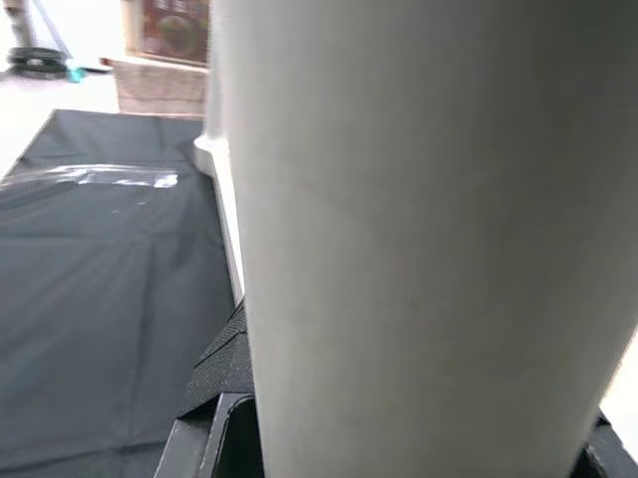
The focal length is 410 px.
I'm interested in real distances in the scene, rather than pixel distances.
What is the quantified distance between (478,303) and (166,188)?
45.0cm

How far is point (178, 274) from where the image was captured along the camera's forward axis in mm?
336

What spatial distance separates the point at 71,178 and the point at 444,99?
0.488 m

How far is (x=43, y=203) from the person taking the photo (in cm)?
38.4

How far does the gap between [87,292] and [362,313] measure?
31.4 centimetres

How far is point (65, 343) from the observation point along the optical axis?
261 mm

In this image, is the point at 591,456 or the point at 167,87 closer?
the point at 591,456

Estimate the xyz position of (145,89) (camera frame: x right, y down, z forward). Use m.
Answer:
(-0.442, -0.362, 0.994)

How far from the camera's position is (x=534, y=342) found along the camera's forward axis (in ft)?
0.155

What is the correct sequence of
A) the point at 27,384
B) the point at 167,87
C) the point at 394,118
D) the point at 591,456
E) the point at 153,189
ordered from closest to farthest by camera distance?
the point at 394,118, the point at 591,456, the point at 27,384, the point at 153,189, the point at 167,87

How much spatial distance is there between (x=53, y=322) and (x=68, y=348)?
1.09 inches

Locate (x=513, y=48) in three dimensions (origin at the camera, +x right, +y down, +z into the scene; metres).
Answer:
(0.017, -0.016, 0.035)

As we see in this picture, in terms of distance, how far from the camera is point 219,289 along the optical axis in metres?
0.331

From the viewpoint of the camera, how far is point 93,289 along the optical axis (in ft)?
0.995

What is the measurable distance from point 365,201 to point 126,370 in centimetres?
26.3

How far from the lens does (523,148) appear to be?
38 mm

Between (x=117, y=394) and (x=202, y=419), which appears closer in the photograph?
(x=202, y=419)

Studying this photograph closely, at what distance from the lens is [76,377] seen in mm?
242

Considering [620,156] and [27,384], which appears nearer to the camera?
[620,156]

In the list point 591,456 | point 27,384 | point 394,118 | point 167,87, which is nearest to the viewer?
point 394,118

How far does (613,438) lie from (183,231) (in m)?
0.371

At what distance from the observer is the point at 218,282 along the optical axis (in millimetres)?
338

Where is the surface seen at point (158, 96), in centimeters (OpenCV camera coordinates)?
(-41.7, -35.1, 101.2)
